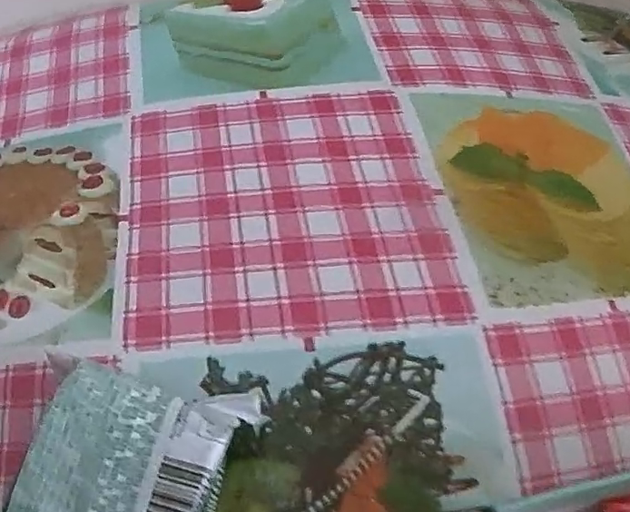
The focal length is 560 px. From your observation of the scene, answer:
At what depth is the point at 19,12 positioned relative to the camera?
0.988 ft

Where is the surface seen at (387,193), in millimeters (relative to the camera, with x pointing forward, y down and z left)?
(225, -25, -30)

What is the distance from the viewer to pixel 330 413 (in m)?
0.168

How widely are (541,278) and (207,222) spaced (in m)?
0.131

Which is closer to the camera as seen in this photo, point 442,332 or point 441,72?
point 442,332

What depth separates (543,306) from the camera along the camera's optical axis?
0.647 feet

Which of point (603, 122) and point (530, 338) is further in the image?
point (603, 122)

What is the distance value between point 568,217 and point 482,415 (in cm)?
10.4

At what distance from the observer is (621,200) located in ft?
0.775

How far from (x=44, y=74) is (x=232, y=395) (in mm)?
206

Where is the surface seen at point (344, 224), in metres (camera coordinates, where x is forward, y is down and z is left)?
(0.214, -0.012, -0.011)

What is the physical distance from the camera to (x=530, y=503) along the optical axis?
0.123m

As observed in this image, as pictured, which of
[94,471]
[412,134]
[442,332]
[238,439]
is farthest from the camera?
[412,134]

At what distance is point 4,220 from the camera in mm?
211

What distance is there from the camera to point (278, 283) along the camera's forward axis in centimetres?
19.5

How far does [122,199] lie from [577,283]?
18.5 cm

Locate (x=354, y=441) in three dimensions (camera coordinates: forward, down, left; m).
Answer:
(0.163, 0.055, -0.013)

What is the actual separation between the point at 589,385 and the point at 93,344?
0.574 ft

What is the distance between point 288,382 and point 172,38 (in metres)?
0.191

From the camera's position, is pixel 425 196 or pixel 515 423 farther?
pixel 425 196

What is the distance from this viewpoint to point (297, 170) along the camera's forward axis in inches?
9.04

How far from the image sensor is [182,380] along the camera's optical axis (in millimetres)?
171

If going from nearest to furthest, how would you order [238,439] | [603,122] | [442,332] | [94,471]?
[94,471], [238,439], [442,332], [603,122]
